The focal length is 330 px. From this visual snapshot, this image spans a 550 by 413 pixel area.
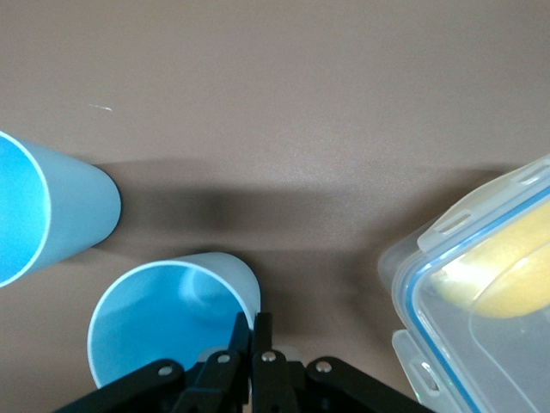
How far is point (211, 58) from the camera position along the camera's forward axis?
226mm

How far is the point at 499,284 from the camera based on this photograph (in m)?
0.15

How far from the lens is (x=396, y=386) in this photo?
0.23m

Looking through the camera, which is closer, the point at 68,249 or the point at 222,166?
the point at 68,249

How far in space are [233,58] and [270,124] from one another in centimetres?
5.2

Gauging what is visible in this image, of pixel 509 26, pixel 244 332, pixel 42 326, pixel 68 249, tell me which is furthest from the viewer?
pixel 42 326

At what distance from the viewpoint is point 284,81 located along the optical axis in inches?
8.82

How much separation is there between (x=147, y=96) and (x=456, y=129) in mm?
211

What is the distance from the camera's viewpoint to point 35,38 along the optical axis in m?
0.23

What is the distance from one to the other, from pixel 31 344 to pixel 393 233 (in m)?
0.27

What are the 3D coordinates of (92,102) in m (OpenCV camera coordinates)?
(-0.129, -0.073, 0.230)

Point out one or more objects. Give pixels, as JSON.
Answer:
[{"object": "clear lidded food box", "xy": [481, 283]}]

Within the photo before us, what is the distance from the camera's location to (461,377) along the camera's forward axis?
5.89 inches

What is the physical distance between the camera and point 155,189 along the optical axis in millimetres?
230

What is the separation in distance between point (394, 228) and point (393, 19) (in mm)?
139

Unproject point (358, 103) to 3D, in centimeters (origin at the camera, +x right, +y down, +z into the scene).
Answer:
(5.5, -7.0, 22.2)

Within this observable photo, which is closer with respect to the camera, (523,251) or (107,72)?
(523,251)

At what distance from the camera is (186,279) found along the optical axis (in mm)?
222
